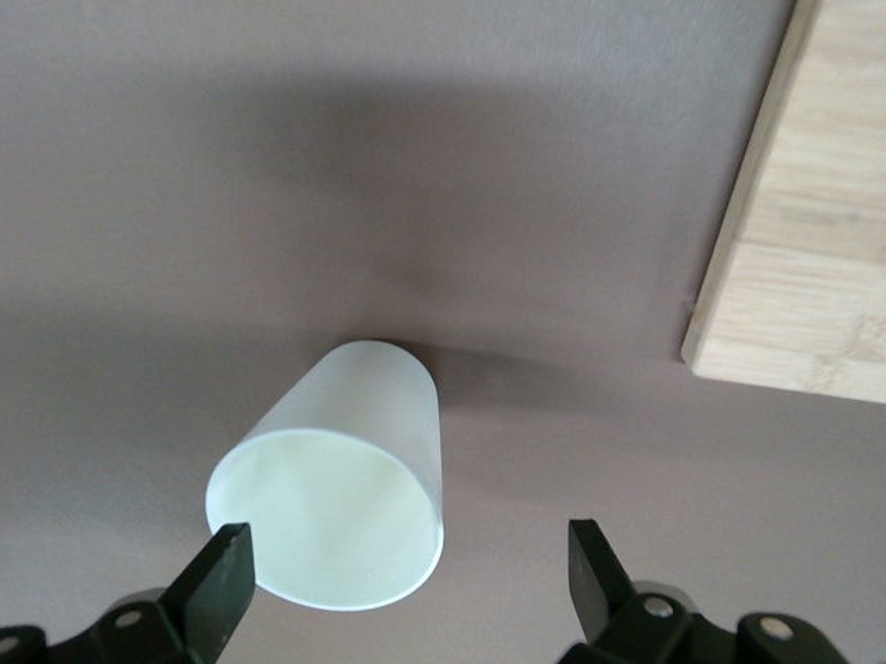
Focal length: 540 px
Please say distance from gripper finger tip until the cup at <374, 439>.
about 33 mm
